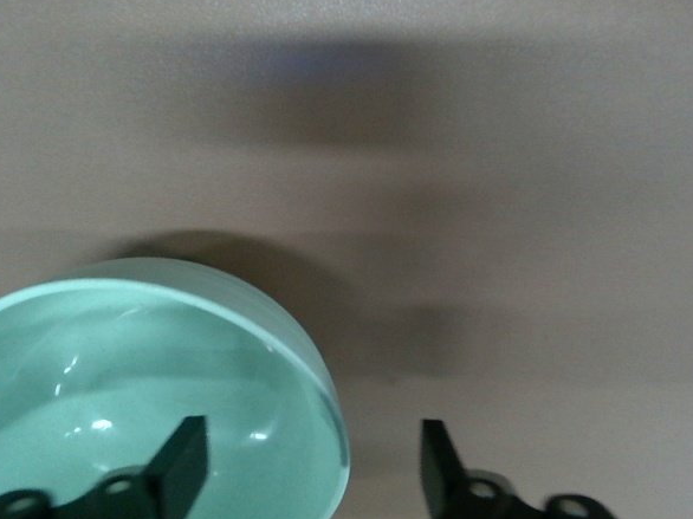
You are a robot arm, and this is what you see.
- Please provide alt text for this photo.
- A pale turquoise bowl rests on a plain, light surface between the dark fingers of a gripper.
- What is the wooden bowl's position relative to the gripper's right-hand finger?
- The bowl is glossy turquoise, not visibly wooden; it is to the left.
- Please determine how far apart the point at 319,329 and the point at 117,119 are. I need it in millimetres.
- Just about 108 mm.
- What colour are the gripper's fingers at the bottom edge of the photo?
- The gripper's fingers are black.
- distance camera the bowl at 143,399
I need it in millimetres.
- Its depth is about 189 mm.
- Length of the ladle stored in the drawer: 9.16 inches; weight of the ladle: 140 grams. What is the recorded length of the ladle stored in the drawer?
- 9.16 inches
